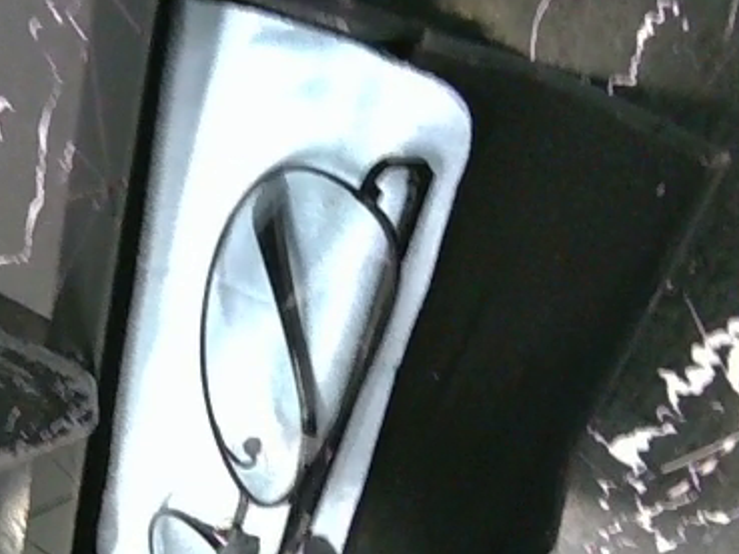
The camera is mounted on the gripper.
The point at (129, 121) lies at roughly 5.3 in from the camera.
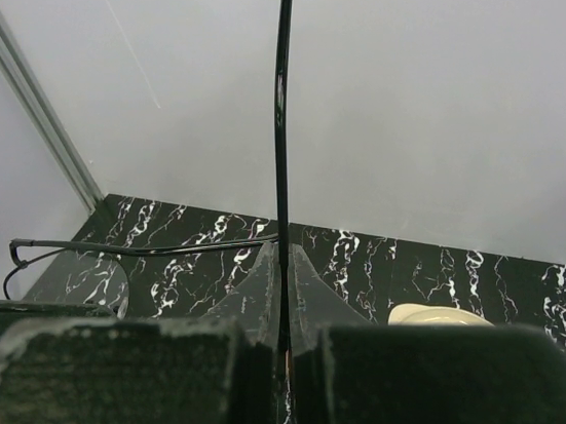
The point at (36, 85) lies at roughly 26.1 in from the camera.
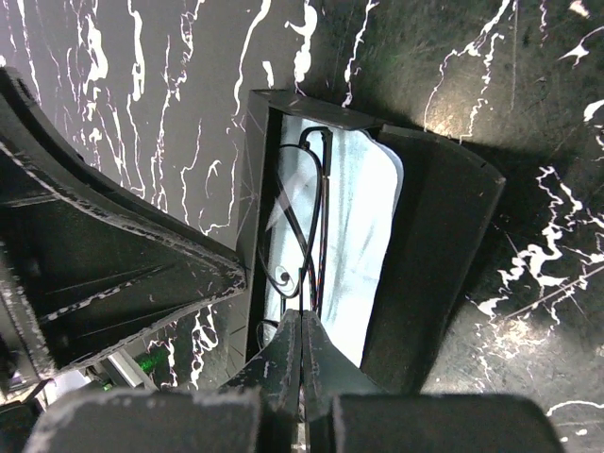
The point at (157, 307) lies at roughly 5.7 in from the camera.
